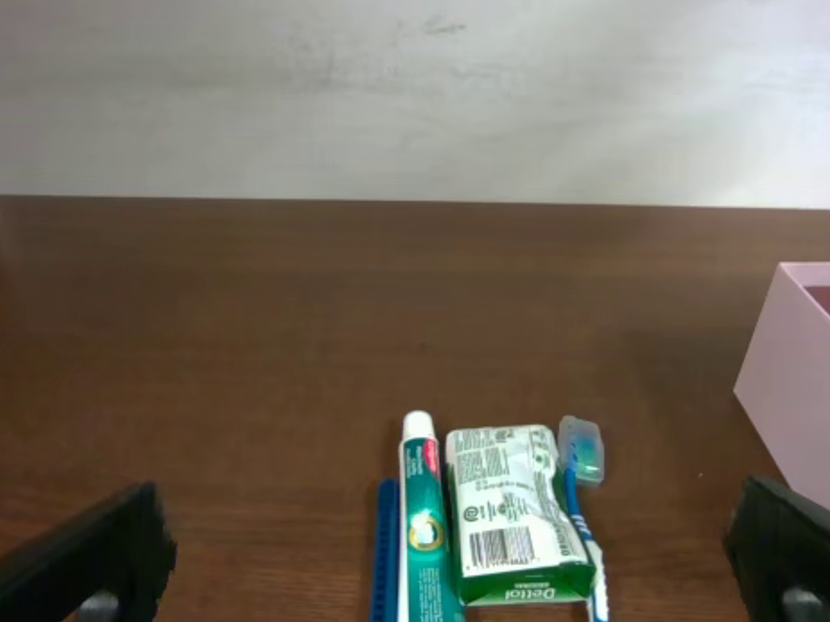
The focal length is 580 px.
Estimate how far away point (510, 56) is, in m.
0.544
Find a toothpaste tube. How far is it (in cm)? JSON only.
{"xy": [420, 481], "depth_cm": 28.2}
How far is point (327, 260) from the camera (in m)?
0.515
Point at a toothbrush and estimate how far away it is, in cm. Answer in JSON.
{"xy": [579, 434], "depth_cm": 32.0}
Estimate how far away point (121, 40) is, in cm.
54.8
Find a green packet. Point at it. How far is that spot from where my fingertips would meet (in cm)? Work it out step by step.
Where the fingertips would meet: pixel (448, 510), depth ≈ 9.5 cm
Green packet: pixel (522, 563), depth ≈ 23.4 cm
Ahead = object depth − fingertip depth = 23.4 − 9.5 = 13.9 cm
Right of the fingertips ≈ 2.8 cm
Down from the fingertips ≈ 7.1 cm
Distance = √(ahead² + right² + down²) = √(13.9² + 2.8² + 7.1²) = 15.9 cm
